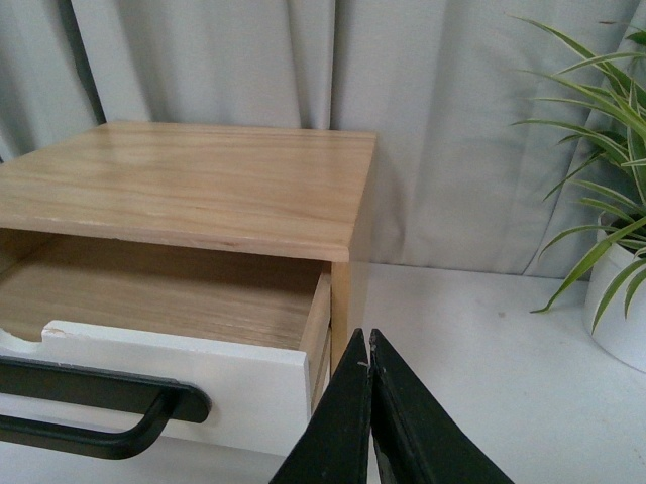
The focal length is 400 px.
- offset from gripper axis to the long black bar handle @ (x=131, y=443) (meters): 0.098 left and 0.104 down
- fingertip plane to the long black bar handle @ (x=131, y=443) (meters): 0.040
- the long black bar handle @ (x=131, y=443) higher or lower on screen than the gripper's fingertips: lower
